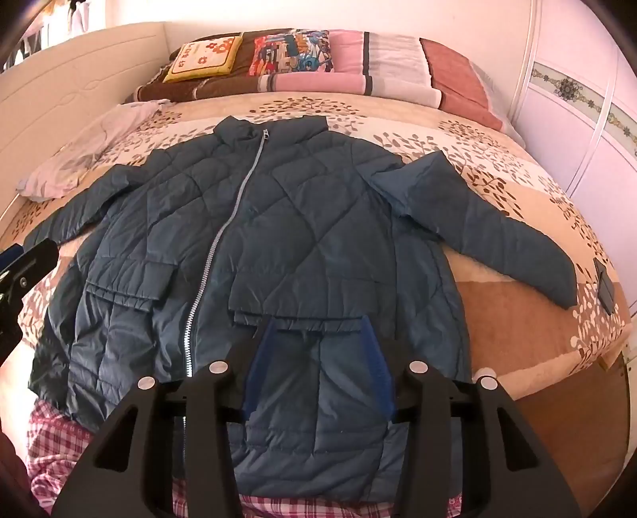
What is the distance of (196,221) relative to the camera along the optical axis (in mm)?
277

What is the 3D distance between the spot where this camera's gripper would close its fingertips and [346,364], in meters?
0.097

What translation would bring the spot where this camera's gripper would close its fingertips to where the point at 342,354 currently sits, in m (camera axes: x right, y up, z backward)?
(0.021, -0.047, -0.081)

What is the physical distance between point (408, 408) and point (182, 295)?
0.748ft

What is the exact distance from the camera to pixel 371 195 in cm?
32.0

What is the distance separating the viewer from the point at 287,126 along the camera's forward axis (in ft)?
1.524

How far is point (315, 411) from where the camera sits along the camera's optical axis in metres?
0.181

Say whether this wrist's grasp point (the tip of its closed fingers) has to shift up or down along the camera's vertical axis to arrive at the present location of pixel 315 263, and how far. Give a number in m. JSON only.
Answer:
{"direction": "up", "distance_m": 0.034}

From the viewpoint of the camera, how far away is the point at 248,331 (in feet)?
0.699

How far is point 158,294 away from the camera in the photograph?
0.209 meters

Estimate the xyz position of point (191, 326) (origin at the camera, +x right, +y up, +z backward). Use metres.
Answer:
(-0.121, -0.062, -0.208)

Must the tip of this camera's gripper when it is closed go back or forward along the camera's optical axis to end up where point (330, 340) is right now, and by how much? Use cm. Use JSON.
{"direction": "forward", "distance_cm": 9.0}

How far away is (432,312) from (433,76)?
48.75 inches

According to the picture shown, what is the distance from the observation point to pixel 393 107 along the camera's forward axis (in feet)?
2.431

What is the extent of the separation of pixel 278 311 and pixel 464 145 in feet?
2.409

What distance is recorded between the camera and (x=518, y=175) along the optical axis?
1.761 ft

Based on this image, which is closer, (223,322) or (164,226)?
(223,322)

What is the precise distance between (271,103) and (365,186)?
600mm

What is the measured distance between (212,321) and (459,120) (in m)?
1.131

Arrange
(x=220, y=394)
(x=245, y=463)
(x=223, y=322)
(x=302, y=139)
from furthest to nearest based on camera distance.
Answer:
(x=302, y=139)
(x=223, y=322)
(x=245, y=463)
(x=220, y=394)

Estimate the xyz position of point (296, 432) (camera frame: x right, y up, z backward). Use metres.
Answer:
(-0.019, -0.144, -0.169)

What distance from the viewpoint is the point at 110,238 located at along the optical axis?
25.0 centimetres

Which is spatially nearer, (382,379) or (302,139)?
(382,379)

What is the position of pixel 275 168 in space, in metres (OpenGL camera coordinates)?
(-0.064, 0.140, -0.349)

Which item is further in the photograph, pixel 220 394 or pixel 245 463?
pixel 245 463

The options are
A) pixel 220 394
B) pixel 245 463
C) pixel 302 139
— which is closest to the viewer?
pixel 220 394

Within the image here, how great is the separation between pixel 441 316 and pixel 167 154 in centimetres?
51.3
